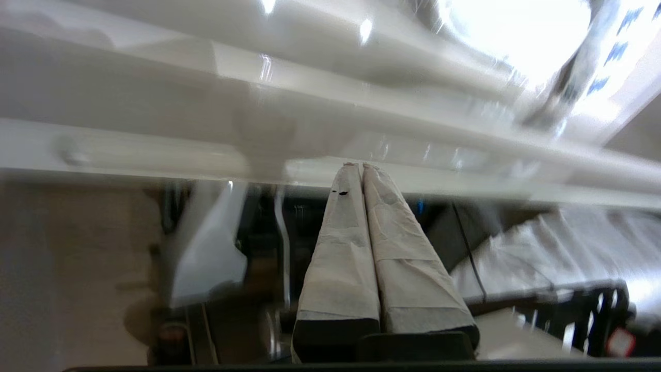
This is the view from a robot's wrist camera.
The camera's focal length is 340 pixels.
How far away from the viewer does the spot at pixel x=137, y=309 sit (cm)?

~108.1cm

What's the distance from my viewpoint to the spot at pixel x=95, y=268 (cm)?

~96.3cm

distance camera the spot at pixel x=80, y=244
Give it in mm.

~888mm

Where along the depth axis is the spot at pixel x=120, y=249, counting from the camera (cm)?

~94.6cm

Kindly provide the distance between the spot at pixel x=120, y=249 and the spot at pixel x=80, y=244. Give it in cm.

~9.3cm

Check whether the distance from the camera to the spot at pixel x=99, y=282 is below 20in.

no

